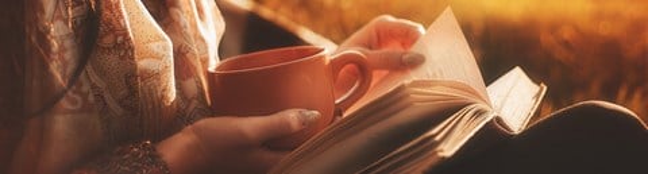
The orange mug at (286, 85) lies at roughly 837 mm from the camera.
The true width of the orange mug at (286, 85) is 75 mm.
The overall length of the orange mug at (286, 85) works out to 120 mm.
